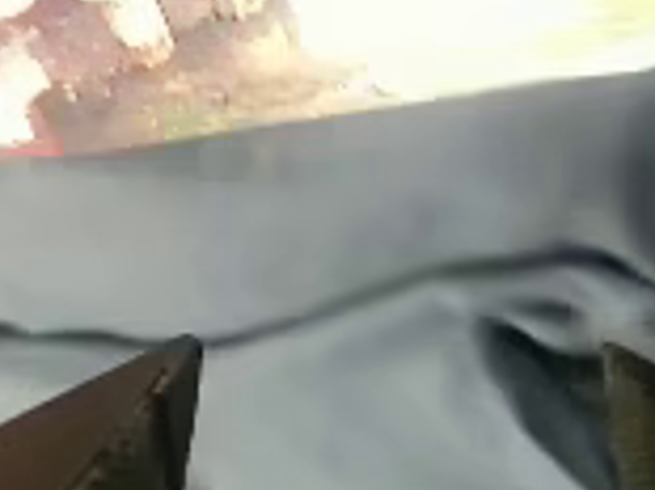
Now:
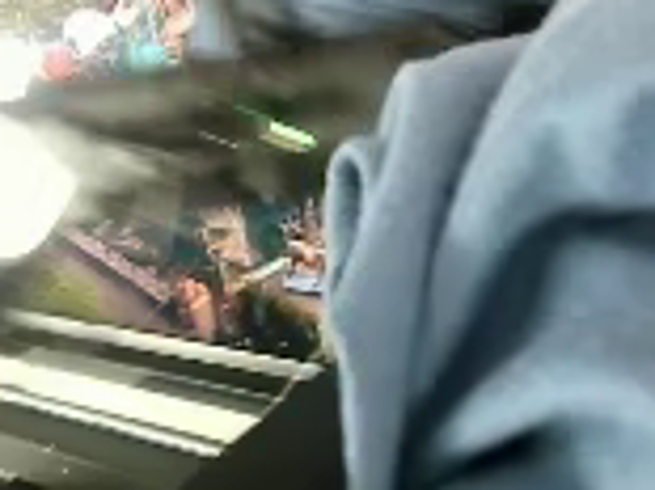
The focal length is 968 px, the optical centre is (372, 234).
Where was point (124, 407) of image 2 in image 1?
out of view
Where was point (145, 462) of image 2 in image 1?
out of view
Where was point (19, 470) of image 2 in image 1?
out of view
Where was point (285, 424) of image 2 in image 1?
on the gripper
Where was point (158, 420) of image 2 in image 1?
out of view
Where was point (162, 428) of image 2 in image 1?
out of view
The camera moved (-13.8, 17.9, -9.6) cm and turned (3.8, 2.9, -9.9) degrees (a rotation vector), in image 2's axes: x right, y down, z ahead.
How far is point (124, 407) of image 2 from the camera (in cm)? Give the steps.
In image 1: out of view, so can't triangulate
Depth by eye ~ 71.0 cm
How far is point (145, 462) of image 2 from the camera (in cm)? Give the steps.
In image 1: out of view, so can't triangulate
Depth by eye ~ 69.0 cm
